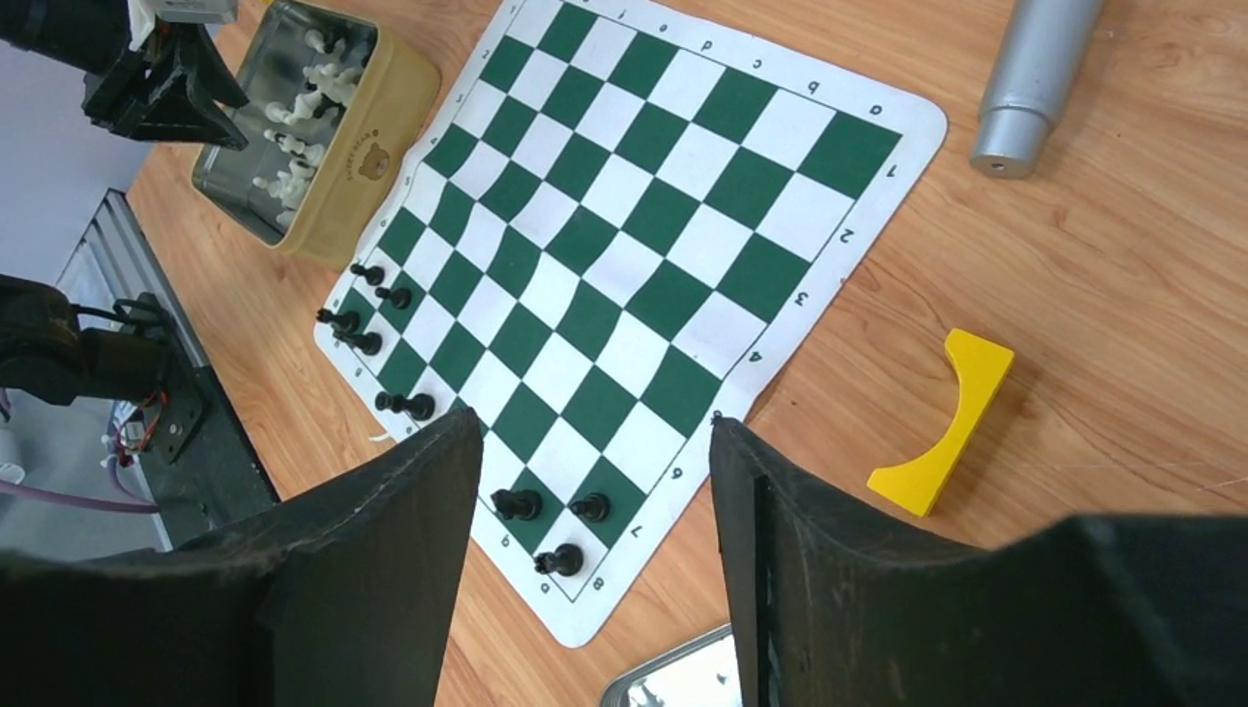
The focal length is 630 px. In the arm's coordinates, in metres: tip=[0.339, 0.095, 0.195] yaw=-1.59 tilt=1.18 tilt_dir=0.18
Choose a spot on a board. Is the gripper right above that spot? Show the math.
Board: at (661, 173)
Spot straight below the gripper: (777, 468)
Gap right in the picture ~ -0.054 m
Gap up in the picture ~ 0.173 m
Picture right, in the arm's axes = (cos(yaw), sin(yaw)) = (cos(-1.59), sin(-1.59)) = (-0.019, -1.000)
Picture up, in the arm's axes = (-sin(yaw), cos(yaw)) = (1.000, -0.019)
Move = gap right * picture right + gap up * picture up = -0.054 * (-0.019, -1.000) + 0.173 * (1.000, -0.019) = (0.174, 0.051) m
New position = tip + move = (0.339, 0.095) + (0.174, 0.051) = (0.513, 0.146) m
Length of the move = sqrt(0.174**2 + 0.051**2) = 0.181 m
Lined up (within 0.02 m)? 0.181 >= 0.02, so no
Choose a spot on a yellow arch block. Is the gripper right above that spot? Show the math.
Yellow arch block: at (907, 485)
Spot straight below the gripper: (777, 468)
Gap right in the picture ~ 0.058 m
Gap up in the picture ~ -0.010 m
Picture right, in the arm's axes = (cos(yaw), sin(yaw)) = (cos(-1.59), sin(-1.59)) = (-0.019, -1.000)
Picture up, in the arm's axes = (-sin(yaw), cos(yaw)) = (1.000, -0.019)
Move = gap right * picture right + gap up * picture up = 0.058 * (-0.019, -1.000) + (-0.010) * (1.000, -0.019) = (-0.011, -0.058) m
New position = tip + move = (0.339, 0.095) + (-0.011, -0.058) = (0.328, 0.037) m
Length of the move = sqrt((-0.011)**2 + (-0.058)**2) = 0.059 m
Lined up (within 0.02 m)? 0.059 >= 0.02, so no
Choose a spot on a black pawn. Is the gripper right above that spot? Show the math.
Black pawn: at (561, 560)
Spot straight below the gripper: (777, 468)
Gap right in the picture ~ -0.120 m
Gap up in the picture ~ -0.044 m
Picture right, in the arm's axes = (cos(yaw), sin(yaw)) = (cos(-1.59), sin(-1.59)) = (-0.019, -1.000)
Picture up, in the arm's axes = (-sin(yaw), cos(yaw)) = (1.000, -0.019)
Move = gap right * picture right + gap up * picture up = -0.120 * (-0.019, -1.000) + (-0.044) * (1.000, -0.019) = (-0.042, 0.121) m
New position = tip + move = (0.339, 0.095) + (-0.042, 0.121) = (0.297, 0.216) m
Length of the move = sqrt((-0.042)**2 + 0.121**2) = 0.128 m
Lined up (within 0.02 m)? 0.128 >= 0.02, so no
